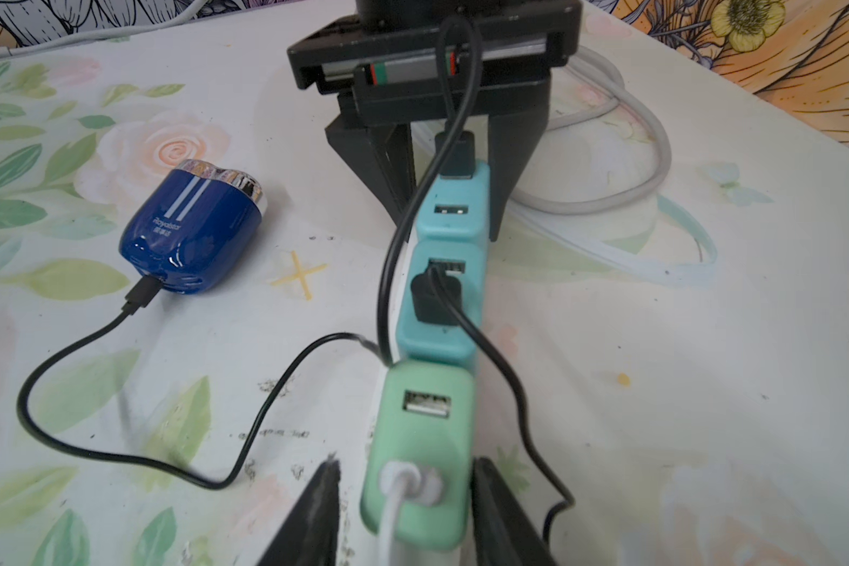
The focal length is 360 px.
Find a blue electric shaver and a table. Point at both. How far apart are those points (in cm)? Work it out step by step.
Blue electric shaver: at (194, 233), depth ~ 17.9 cm
Table: at (709, 405), depth ~ 17.6 cm
Difference across the image ~ 26.4 cm
Depth difference = 17.9 - 17.6 = 0.3 cm
Distance = sqrt(difference across the image**2 + depth difference**2) = sqrt(26.4**2 + 0.3**2) = 26.4 cm
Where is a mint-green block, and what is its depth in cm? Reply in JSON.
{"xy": [424, 433], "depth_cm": 9.0}
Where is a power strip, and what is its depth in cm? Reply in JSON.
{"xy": [439, 343], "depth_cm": 10.5}
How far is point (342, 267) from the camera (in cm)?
20.7
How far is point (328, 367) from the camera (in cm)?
17.6
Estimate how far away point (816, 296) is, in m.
0.214
